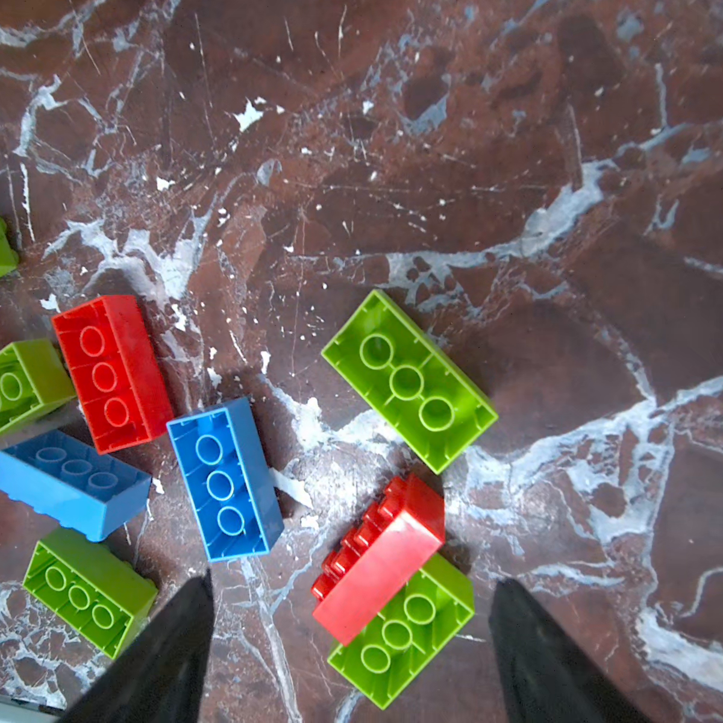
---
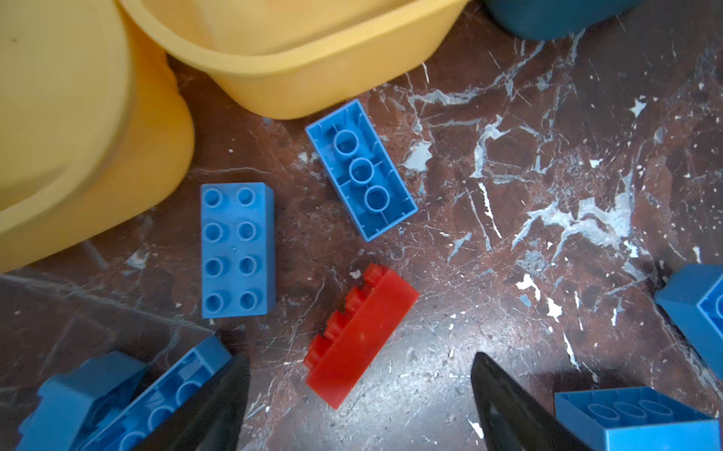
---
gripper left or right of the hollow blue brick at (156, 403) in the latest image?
right

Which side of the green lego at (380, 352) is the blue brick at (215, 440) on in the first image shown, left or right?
left

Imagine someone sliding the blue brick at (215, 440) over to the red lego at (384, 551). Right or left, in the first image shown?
right

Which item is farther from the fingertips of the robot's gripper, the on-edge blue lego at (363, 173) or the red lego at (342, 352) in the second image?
on-edge blue lego

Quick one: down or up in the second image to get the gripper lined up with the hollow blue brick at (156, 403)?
down

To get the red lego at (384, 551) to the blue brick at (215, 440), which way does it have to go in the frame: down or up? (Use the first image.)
up

